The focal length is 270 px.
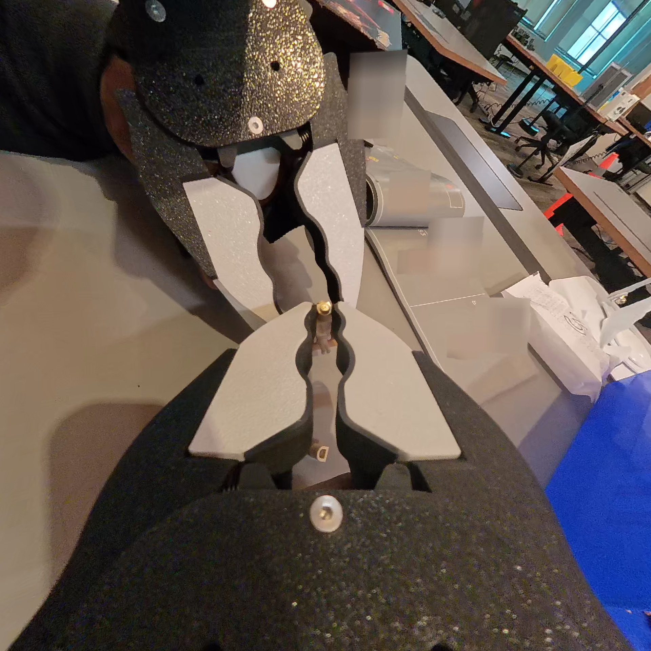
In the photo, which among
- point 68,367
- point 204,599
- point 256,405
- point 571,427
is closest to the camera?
point 204,599

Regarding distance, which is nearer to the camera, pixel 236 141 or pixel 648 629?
pixel 236 141

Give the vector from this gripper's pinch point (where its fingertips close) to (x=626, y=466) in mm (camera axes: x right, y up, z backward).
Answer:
(192, -99, -30)

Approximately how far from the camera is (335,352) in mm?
195

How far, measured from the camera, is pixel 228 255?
0.123 metres

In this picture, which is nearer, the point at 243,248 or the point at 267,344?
the point at 267,344

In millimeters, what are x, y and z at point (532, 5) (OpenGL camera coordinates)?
(3394, 5236, -4470)

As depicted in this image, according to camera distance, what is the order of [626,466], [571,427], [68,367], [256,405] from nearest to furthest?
[256,405] → [68,367] → [626,466] → [571,427]

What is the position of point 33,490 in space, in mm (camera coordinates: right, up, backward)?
(-117, -66, -110)

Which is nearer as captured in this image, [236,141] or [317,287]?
[236,141]

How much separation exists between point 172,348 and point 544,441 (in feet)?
0.967

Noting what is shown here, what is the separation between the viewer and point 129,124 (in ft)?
0.330

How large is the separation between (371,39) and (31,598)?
529 mm

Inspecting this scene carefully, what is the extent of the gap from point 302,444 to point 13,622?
4.91 inches

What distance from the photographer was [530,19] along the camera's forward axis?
4.531 meters

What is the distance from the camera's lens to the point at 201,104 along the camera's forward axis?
10.3cm

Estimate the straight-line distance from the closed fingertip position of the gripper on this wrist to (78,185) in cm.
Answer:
18.5

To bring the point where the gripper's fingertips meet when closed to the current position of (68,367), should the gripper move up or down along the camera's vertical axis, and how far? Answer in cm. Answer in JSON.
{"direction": "down", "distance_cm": 3.0}

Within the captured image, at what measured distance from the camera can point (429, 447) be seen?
0.214ft

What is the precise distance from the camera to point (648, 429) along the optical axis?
0.632 ft

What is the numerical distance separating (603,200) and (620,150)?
4588 mm

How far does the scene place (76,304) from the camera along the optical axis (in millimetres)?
147

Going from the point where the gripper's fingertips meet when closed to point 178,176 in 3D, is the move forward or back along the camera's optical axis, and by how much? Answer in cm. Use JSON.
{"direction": "back", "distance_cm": 3.4}

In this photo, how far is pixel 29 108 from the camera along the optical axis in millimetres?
156

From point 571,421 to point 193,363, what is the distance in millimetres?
332

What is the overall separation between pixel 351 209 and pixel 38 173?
0.201 metres

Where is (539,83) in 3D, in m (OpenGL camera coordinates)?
(2.605, 2.948, -3.328)
